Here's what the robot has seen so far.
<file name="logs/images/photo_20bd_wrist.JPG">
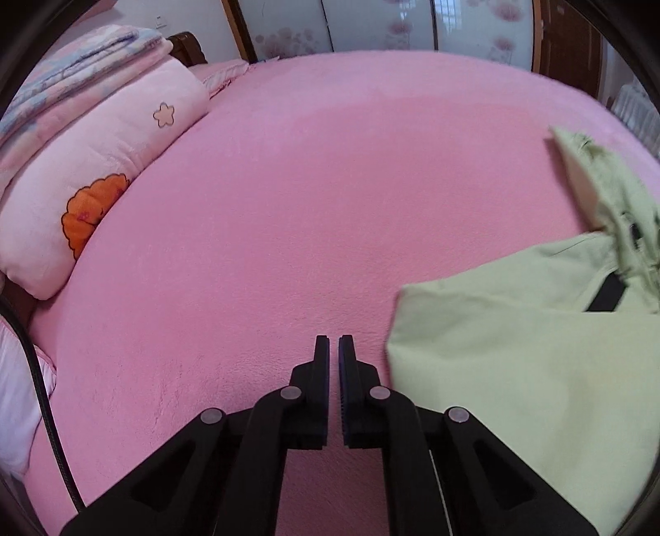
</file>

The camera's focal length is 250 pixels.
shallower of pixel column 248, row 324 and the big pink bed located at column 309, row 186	pixel column 248, row 324
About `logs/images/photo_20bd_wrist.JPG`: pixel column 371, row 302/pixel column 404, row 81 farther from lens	pixel column 404, row 81
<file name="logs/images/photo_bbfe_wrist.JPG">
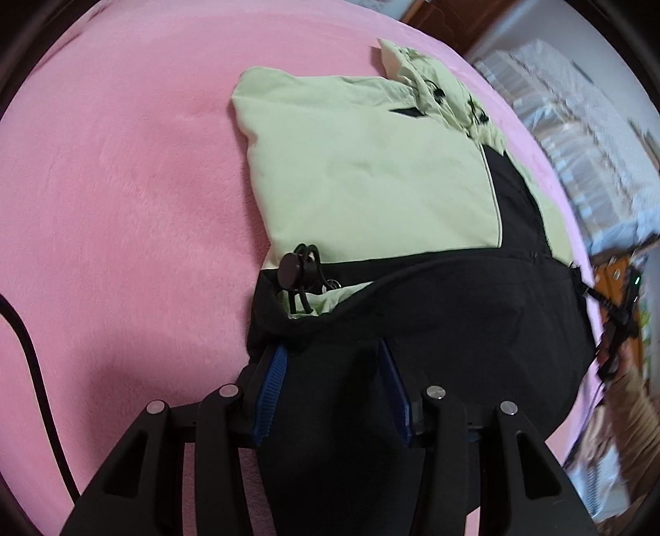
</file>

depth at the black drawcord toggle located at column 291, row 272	11 centimeters
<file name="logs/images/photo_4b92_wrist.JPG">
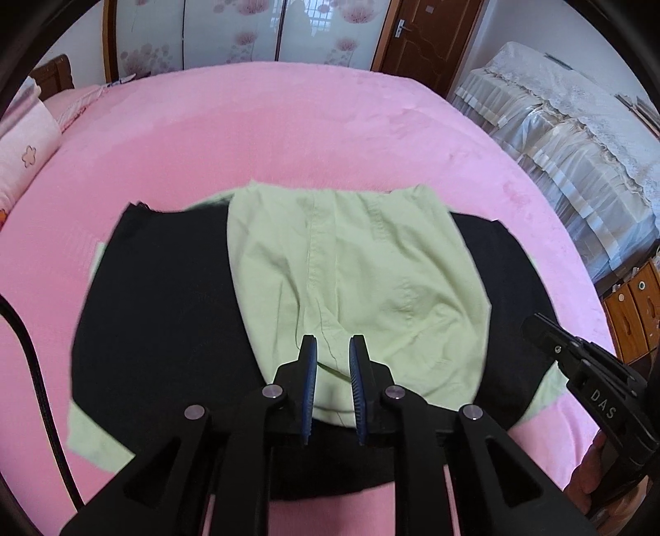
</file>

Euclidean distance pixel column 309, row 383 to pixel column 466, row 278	23 centimeters
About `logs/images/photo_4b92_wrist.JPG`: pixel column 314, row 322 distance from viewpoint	20 centimeters
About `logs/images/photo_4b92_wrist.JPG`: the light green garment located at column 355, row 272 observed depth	24 centimeters
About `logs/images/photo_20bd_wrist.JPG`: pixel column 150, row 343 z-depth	17 centimeters
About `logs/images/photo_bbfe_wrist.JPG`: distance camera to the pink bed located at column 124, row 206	10 centimeters
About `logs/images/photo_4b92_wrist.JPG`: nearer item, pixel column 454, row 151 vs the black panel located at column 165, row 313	the black panel located at column 165, row 313
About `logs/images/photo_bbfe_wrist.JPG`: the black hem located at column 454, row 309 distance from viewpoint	14 centimeters
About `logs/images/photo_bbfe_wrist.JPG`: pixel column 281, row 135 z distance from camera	14 centimeters
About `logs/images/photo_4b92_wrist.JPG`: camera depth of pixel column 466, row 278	25 centimeters
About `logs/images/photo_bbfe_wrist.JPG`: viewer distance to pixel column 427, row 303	14 centimeters
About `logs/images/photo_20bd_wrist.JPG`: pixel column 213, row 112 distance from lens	50 centimeters
